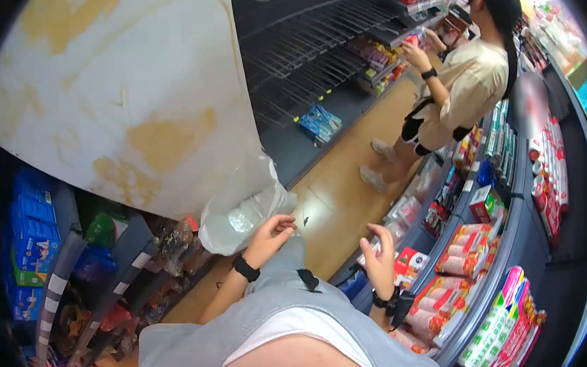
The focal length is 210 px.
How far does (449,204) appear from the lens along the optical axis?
0.962 m

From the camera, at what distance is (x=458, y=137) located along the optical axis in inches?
31.12

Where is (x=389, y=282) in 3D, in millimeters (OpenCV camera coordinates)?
(175, 181, 332)

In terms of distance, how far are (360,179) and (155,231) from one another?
1.372 metres

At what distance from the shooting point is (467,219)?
2.080ft

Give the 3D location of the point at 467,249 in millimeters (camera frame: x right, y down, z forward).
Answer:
(551, 207, 481)

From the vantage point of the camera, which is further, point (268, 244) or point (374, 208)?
point (374, 208)

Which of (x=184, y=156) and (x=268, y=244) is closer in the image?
(x=268, y=244)

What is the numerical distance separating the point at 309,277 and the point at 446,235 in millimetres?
555

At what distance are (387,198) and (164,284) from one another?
163.8cm

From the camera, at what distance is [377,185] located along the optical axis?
145.9cm

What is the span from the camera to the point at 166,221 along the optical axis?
0.772m

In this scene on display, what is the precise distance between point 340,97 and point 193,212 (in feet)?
4.444

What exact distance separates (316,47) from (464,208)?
830mm

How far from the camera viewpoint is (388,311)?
0.311 metres

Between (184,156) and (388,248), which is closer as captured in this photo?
(388,248)

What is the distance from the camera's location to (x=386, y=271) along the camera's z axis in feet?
1.102

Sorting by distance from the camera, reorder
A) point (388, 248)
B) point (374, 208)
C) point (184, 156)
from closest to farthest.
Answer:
point (388, 248) → point (184, 156) → point (374, 208)

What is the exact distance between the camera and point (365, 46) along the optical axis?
1.362 m

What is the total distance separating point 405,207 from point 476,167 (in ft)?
1.950

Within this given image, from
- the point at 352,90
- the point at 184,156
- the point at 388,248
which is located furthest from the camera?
the point at 352,90

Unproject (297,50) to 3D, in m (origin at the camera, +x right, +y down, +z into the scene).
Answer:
(0.012, -0.447, 0.615)

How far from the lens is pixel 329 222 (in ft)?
4.698
